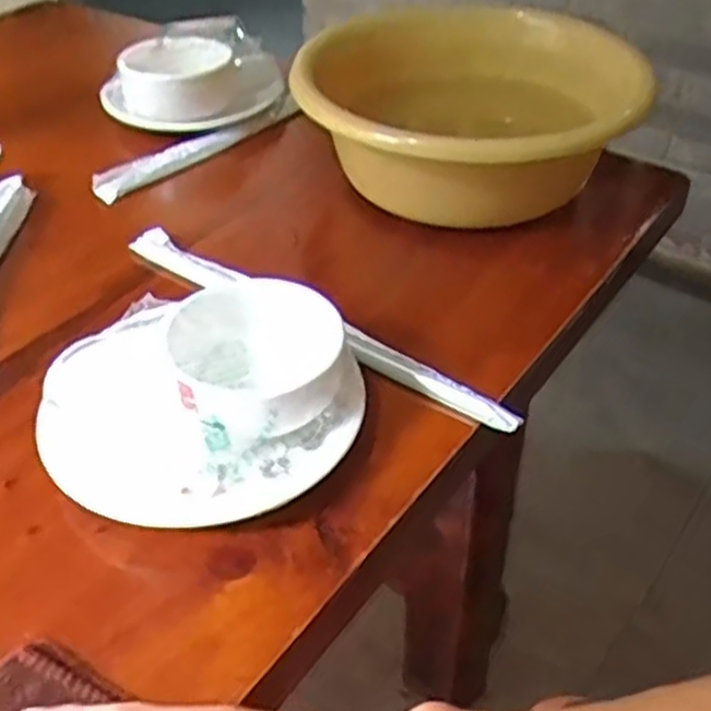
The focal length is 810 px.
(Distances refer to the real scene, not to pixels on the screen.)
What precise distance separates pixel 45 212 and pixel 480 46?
360 mm

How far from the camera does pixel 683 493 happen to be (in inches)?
52.49

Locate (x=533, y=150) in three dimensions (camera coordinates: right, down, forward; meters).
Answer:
(0.108, -0.125, 0.494)

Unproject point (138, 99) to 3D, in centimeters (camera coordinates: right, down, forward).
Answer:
(-17.5, -20.6, 66.1)

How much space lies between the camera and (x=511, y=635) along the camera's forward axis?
1110mm

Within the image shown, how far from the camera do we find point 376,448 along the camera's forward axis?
0.42 m

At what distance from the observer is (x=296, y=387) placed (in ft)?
1.27

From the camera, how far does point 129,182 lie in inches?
24.50

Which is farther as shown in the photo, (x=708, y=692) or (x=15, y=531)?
(x=15, y=531)

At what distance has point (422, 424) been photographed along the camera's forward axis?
44.5cm

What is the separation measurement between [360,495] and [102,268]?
27.0 centimetres

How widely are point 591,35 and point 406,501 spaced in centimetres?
40.9

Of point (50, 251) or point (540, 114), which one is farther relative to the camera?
point (540, 114)

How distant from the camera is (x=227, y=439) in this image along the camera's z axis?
38.0cm

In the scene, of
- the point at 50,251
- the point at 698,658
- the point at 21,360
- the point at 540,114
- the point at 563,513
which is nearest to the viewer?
the point at 21,360

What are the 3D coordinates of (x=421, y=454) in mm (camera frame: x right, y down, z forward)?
(34, 52, 424)

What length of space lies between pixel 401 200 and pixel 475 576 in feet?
1.48

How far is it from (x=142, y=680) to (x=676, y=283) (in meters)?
1.63

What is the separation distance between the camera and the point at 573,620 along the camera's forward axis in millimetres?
1117

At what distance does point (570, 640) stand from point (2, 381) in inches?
35.02

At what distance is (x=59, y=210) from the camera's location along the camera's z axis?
0.61 metres

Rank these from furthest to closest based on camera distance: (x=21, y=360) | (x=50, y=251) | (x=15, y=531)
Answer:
(x=50, y=251) > (x=21, y=360) > (x=15, y=531)
